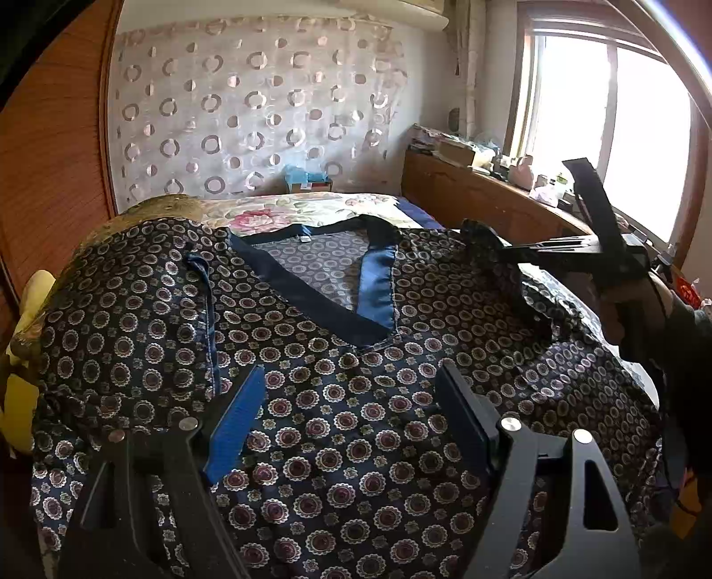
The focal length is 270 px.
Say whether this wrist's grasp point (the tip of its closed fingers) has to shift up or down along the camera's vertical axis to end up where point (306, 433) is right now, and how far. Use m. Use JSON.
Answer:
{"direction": "down", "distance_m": 0.045}

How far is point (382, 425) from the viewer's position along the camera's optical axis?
6.33 inches

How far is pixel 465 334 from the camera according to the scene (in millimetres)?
238

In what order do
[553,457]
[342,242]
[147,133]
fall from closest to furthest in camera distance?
[553,457], [342,242], [147,133]

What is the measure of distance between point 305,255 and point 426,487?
27.0cm

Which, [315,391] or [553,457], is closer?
[553,457]

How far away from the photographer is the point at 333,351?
0.682ft

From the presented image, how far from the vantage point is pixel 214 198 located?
5.636ft

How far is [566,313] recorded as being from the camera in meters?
0.267

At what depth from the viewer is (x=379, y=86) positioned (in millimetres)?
1596

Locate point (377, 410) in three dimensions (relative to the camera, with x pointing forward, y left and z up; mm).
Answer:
(170, -18, -73)

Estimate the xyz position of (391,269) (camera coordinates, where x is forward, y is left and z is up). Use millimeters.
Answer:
(312, -48, 35)

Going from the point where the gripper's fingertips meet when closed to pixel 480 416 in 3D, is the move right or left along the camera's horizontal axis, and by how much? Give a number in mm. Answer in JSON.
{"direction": "right", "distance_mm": 41}

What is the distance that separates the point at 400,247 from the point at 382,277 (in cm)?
7.8

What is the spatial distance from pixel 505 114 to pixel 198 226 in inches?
82.94

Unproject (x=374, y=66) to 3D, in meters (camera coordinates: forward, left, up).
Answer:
(1.479, -0.184, 1.720)

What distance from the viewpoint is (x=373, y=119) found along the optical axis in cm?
175.1

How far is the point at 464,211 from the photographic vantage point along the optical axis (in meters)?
1.595

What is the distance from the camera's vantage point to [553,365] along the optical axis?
211mm

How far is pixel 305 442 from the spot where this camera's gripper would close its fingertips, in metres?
0.057

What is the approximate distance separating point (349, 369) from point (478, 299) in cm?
17.9

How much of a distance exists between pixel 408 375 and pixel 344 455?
8.0cm

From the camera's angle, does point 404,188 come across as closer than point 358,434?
No

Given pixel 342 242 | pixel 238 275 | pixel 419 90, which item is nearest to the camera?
pixel 238 275

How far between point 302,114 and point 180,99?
891mm

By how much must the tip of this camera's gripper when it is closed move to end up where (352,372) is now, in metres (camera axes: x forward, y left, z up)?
(0.063, -0.003, -0.017)

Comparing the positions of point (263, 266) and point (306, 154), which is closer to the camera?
point (263, 266)
